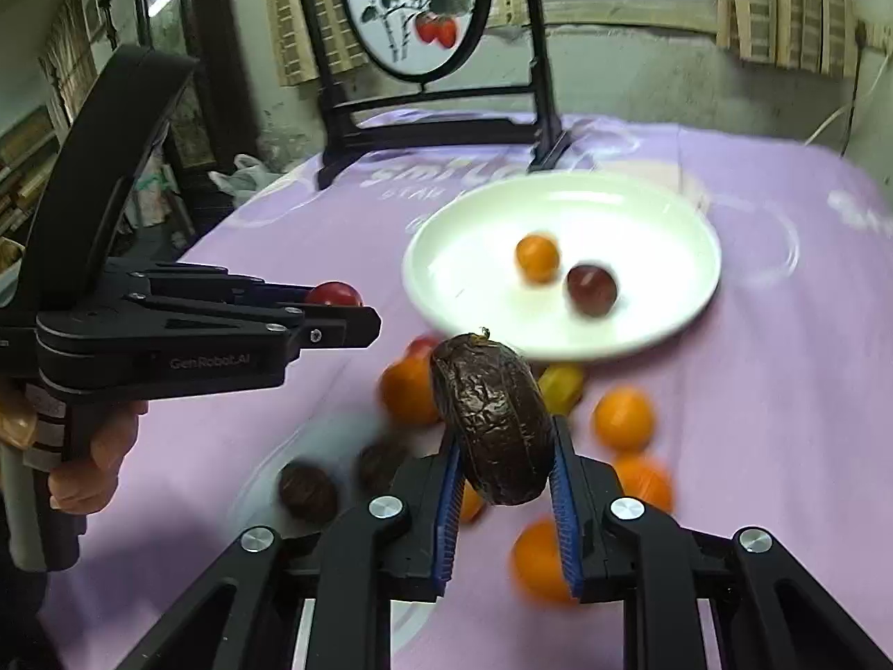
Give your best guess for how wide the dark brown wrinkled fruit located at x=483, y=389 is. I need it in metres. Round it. 0.02 m
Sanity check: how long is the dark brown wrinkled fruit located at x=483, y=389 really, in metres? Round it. 0.04 m
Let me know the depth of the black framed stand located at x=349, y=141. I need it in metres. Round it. 0.61 m
